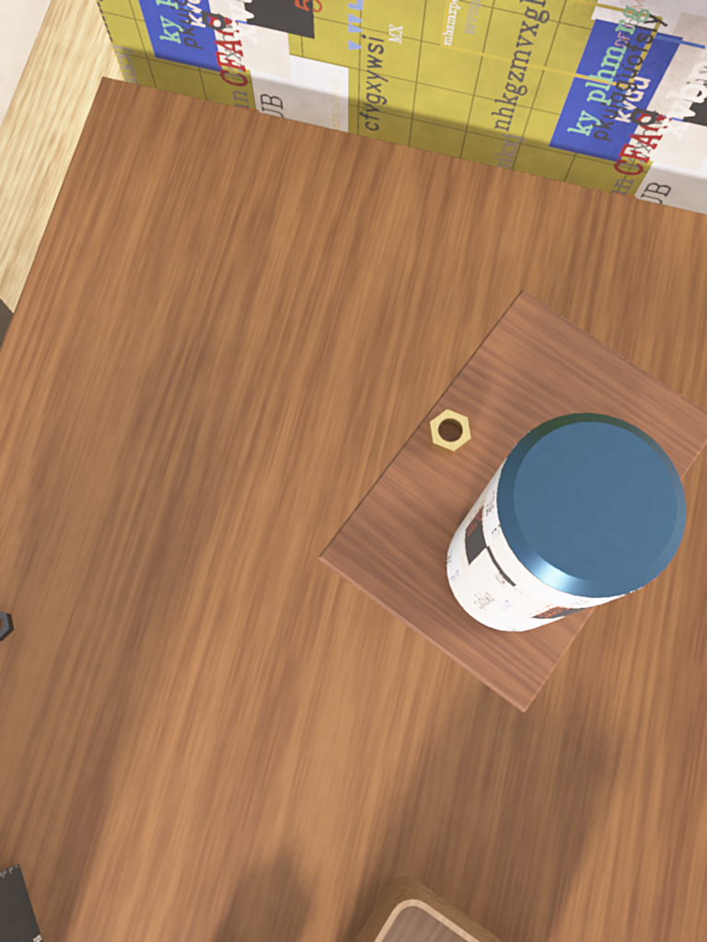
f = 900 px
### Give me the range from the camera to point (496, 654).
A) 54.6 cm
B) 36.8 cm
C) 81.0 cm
B

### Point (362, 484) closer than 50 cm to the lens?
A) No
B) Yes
A

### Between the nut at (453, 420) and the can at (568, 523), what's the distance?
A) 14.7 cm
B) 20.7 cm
A

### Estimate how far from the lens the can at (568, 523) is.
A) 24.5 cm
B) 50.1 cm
A

